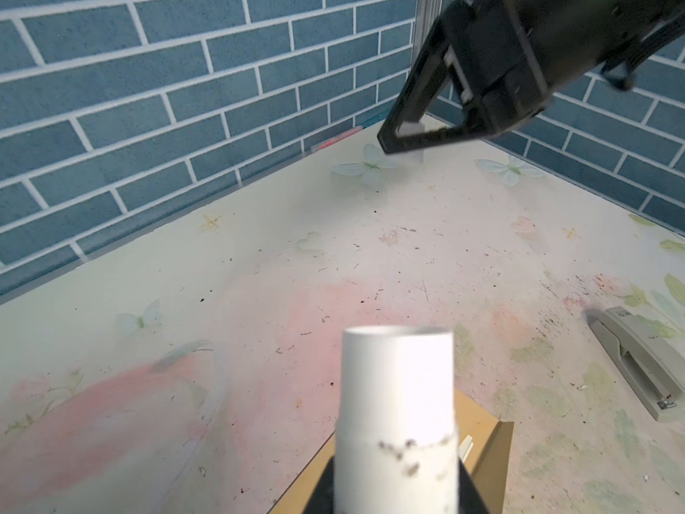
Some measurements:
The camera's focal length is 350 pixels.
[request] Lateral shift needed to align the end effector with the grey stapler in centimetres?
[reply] 25.1 cm right.
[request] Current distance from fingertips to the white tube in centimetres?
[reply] The white tube is 4.1 cm away.
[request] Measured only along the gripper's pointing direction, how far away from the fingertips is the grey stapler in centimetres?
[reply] Estimated 18.6 cm.
